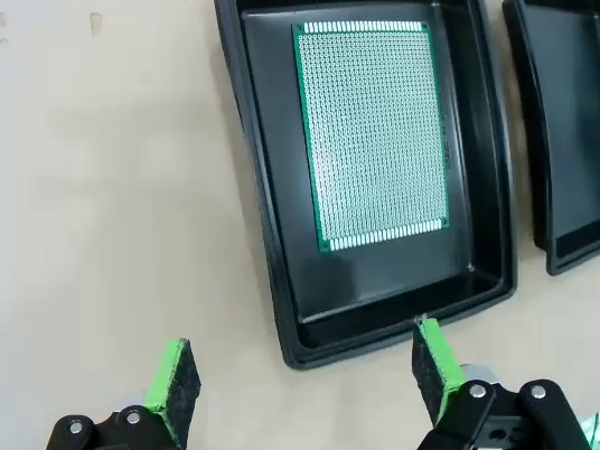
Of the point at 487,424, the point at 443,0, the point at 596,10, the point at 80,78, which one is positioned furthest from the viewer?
the point at 596,10

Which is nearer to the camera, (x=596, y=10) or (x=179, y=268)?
(x=179, y=268)

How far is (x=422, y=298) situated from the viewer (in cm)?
21.9

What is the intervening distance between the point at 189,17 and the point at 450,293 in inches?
8.03

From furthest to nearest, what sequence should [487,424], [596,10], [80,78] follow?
[596,10], [80,78], [487,424]

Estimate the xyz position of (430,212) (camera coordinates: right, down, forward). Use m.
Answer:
(0.074, -0.007, 0.223)

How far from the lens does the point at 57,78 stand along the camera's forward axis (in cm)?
16.8

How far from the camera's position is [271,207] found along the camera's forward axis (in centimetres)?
17.7

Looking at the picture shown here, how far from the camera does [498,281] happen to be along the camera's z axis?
215 millimetres

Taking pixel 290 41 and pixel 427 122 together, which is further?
pixel 427 122

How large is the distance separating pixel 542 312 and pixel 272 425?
0.210 m

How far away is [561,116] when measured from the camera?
23.6 cm

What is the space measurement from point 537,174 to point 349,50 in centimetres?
13.9

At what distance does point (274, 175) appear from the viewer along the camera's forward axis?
0.651 ft

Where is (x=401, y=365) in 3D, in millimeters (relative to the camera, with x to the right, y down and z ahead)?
(63, 89, 239)

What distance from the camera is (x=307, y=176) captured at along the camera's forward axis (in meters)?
0.204

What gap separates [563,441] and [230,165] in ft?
0.579

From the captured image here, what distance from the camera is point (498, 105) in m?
0.190

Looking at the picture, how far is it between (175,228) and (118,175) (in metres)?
0.039

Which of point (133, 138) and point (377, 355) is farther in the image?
point (377, 355)

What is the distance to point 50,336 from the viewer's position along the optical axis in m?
0.187

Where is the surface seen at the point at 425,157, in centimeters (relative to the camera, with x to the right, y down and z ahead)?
(7.0, -3.8, 21.8)

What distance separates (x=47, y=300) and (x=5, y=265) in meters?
0.031
